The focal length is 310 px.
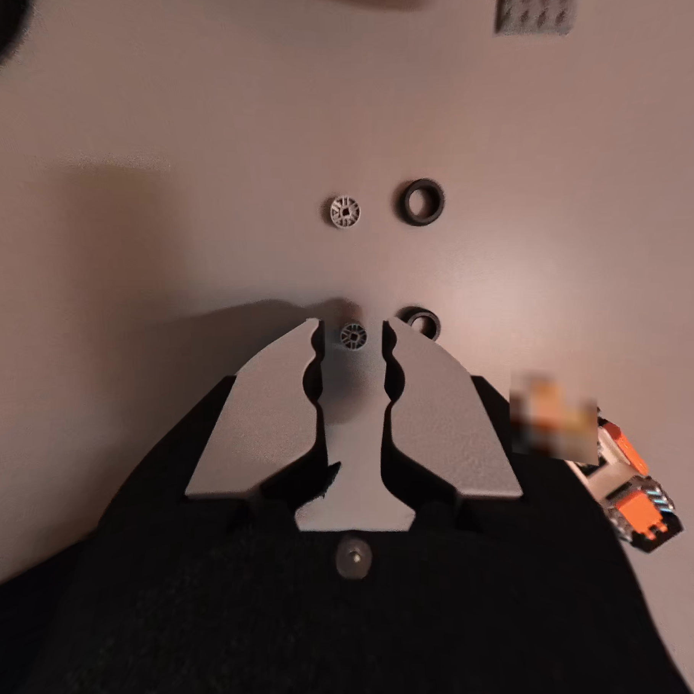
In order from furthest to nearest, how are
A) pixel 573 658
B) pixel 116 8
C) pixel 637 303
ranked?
1. pixel 637 303
2. pixel 116 8
3. pixel 573 658

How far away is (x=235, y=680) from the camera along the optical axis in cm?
3.9

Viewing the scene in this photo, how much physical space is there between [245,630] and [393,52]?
0.651 feet

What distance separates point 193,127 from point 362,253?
0.317 feet

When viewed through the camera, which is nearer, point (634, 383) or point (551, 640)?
point (551, 640)

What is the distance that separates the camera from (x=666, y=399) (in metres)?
0.184

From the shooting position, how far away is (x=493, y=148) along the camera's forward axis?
0.147m

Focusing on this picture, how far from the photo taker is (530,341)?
0.173 meters

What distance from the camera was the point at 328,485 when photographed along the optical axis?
0.629 feet

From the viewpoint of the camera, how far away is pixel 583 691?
3.8cm

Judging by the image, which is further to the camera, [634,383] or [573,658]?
[634,383]

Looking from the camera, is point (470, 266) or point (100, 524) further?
point (470, 266)

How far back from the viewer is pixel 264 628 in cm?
4.3

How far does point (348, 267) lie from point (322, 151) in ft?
0.182

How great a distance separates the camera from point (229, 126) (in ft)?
0.466

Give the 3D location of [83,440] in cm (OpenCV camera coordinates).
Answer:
(-15.1, 5.3, 18.1)

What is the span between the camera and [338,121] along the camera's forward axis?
142 millimetres

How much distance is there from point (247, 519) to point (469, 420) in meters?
0.057

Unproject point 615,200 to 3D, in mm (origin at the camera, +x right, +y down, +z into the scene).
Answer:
(139, -77, 154)

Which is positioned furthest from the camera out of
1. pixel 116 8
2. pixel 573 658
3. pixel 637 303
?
pixel 637 303

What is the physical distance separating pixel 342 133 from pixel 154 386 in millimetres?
165

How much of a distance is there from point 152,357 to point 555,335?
0.225m

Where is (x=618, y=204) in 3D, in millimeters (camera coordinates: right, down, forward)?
(141, -75, 154)
